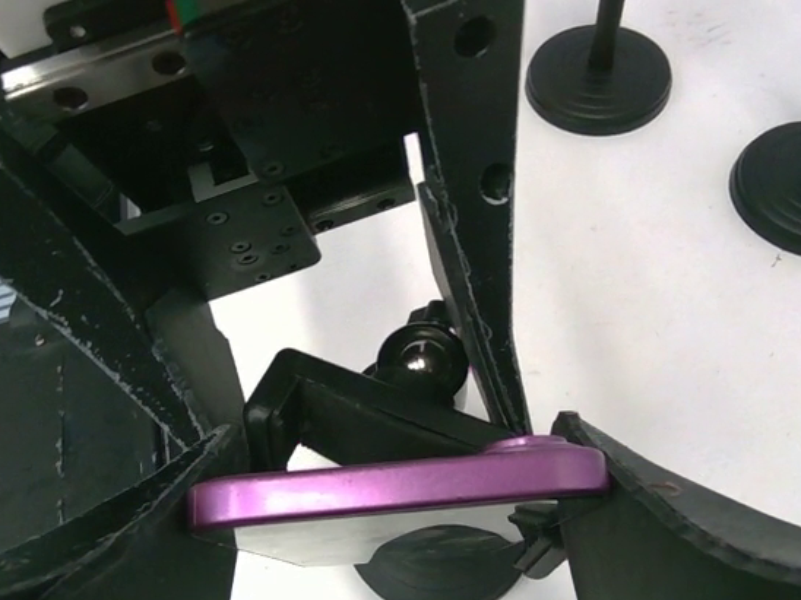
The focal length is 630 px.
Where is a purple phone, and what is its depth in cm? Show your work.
Position in the image: (316, 517)
Edge pixels: (196, 533), (607, 477)
Span in pixels = √((607 − 196)² + (533 − 477)²) = 415 px
Real span ≈ 6.9 cm
Depth = focal length × real span / span in pixels = 630 × 6.9 / 415 = 10.5 cm
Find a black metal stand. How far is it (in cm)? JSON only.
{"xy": [600, 72], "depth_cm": 49.4}
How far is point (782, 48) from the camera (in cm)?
50.6
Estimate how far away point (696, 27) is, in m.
0.527
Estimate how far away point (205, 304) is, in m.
0.201
